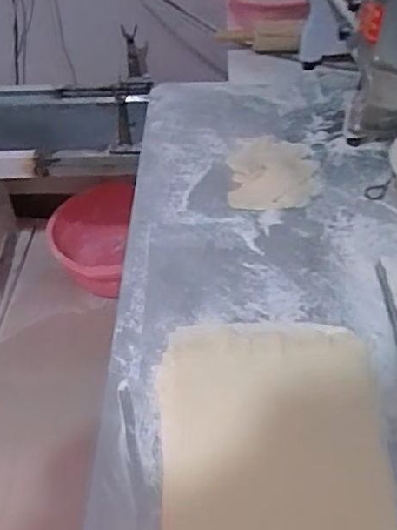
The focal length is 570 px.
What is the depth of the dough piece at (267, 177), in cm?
91.2
